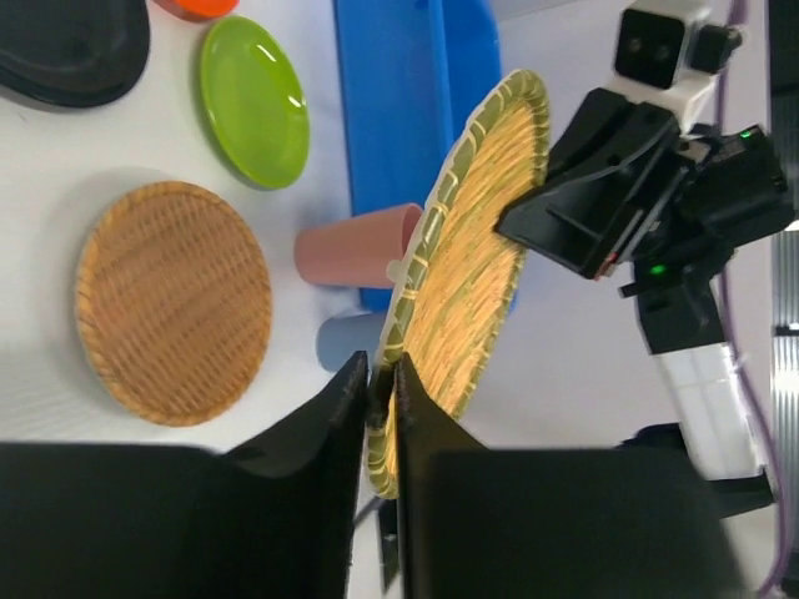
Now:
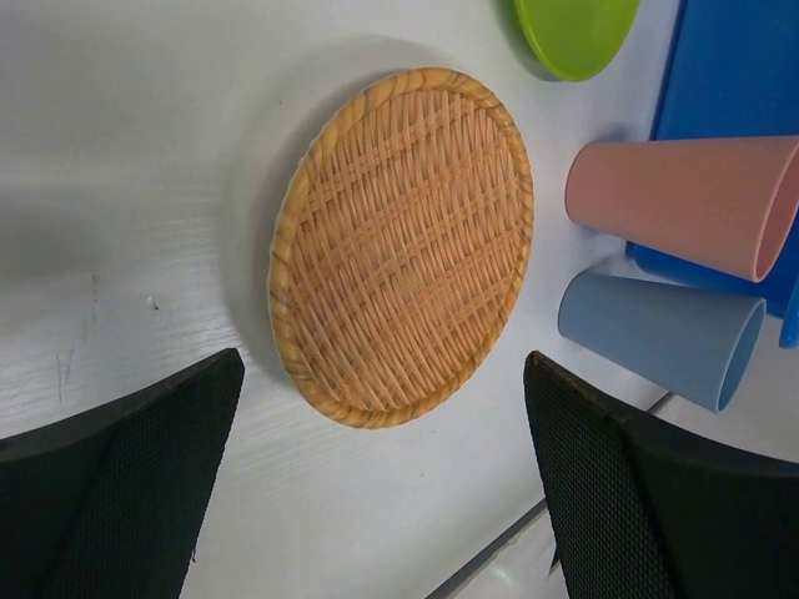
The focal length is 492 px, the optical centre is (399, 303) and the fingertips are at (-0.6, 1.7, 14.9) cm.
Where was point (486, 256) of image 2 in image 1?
[240, 302]
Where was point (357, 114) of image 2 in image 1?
[124, 207]
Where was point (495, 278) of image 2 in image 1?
[250, 318]
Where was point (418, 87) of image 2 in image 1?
[164, 192]
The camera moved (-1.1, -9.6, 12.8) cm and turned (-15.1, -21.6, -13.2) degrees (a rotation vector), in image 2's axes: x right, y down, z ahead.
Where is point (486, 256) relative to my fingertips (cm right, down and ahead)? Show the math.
Same point in image 1: (240, 302)
Lens distortion: small
With the camera's turn undone = (240, 302) rotated by (15.1, 21.6, 13.2) degrees = (447, 157)
Disparity in y = 157 - 256 = -99 px
Pixels from centre = 157 - 303 = -146 px
Depth = (focal length * move down - pixels from centre * move ahead) / disparity = (492 * (-9.6) - (-146) * 12.8) / (-99) = (-4723.2 - (-1868.8)) / (-99) = -2854.4 / (-99) = 28.8 cm
Right of the camera = (x - centre x) * depth / focal length = (486 - 399) * 28.8 / 492 = 5.1 cm
Down from the camera = (y - centre y) * depth / focal length = (256 - 303) * 28.8 / 492 = -2.8 cm
From the fingertips = (right, down, depth) - fingertips = (5.1, -2.8, 28.8) - (-0.6, 1.7, 14.9) = (5.7, -4.5, 13.9) cm
Is that point where the fingertips would close? no
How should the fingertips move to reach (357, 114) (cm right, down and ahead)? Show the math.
Same point in image 1: (124, 207)
Lens distortion: small
With the camera's turn undone = (124, 207) rotated by (15.1, 21.6, 13.2) degrees = (360, 42)
Disparity in y = 42 - 114 = -72 px
Pixels from centre = 42 - 303 = -261 px
Depth = (focal length * move down - pixels from centre * move ahead) / disparity = (492 * (-9.6) - (-261) * 12.8) / (-72) = (-4723.2 - (-3340.8)) / (-72) = -1382.4 / (-72) = 19.2 cm
Right of the camera = (x - centre x) * depth / focal length = (357 - 399) * 19.2 / 492 = -1.6 cm
Down from the camera = (y - centre y) * depth / focal length = (114 - 303) * 19.2 / 492 = -7.4 cm
From the fingertips = (right, down, depth) - fingertips = (-1.6, -7.4, 19.2) - (-0.6, 1.7, 14.9) = (-1.0, -9.1, 4.3) cm
Is that point where the fingertips would close? no
